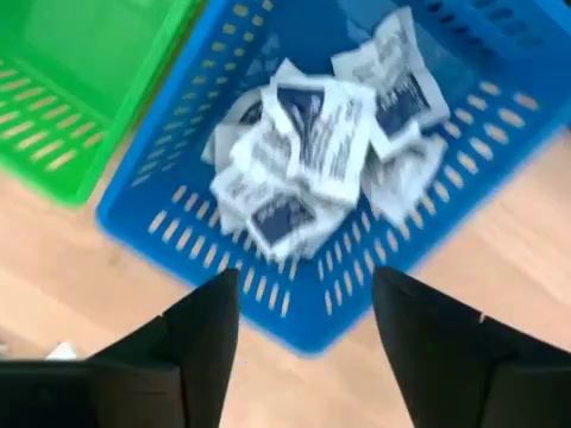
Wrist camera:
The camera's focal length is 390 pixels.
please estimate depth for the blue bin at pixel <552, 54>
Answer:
12.7 centimeters
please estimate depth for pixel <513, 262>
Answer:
21.0 centimeters
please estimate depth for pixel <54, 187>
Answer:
14.4 centimeters
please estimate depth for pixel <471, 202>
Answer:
13.8 centimeters
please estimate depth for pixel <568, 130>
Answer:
18.1 centimeters
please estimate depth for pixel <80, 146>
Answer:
16.8 centimeters
